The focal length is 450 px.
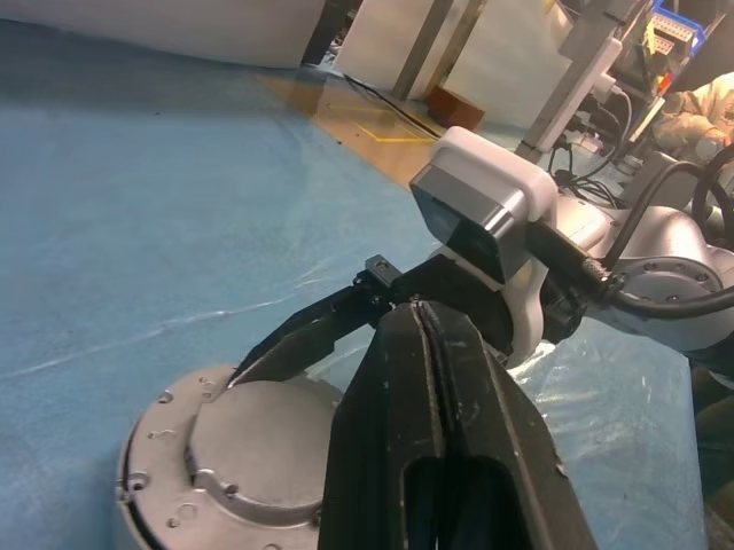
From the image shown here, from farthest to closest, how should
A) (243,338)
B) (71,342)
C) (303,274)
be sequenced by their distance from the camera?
(303,274), (243,338), (71,342)

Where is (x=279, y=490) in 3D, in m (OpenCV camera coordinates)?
(-0.028, 0.067, 0.142)

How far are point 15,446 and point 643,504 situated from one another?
33.4 centimetres

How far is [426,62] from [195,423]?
0.978 meters

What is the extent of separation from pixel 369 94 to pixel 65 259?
2.570 ft

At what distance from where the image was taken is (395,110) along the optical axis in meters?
0.886

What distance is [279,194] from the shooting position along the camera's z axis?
405 millimetres

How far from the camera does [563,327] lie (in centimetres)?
20.0

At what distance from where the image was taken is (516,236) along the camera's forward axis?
144 mm

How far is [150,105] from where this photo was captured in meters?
0.449

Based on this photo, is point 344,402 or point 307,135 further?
point 307,135

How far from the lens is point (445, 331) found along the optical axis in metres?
0.079

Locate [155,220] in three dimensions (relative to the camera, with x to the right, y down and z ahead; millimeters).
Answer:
(-143, -40, 302)

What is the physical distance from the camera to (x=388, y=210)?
477mm

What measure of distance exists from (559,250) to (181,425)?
14.0 cm

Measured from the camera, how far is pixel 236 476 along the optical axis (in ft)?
0.463

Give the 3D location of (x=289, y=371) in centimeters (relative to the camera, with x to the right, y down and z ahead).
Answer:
(-3.2, 3.9, 18.8)

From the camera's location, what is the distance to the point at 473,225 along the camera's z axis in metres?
0.143

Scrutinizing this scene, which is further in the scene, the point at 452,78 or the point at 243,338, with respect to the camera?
the point at 452,78

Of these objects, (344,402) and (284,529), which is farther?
(284,529)

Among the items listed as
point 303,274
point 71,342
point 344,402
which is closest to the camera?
point 344,402

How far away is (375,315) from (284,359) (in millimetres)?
46

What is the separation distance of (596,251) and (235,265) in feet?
0.705
